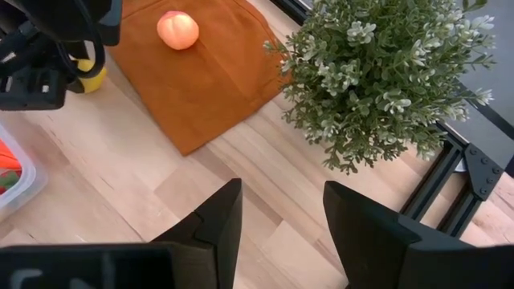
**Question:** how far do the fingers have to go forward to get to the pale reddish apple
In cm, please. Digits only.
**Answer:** 29.1

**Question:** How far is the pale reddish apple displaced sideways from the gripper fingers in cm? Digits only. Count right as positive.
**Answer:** -11.7

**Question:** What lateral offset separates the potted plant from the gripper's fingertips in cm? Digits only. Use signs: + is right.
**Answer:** 9.4

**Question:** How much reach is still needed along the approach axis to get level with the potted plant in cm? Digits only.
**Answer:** 11.9

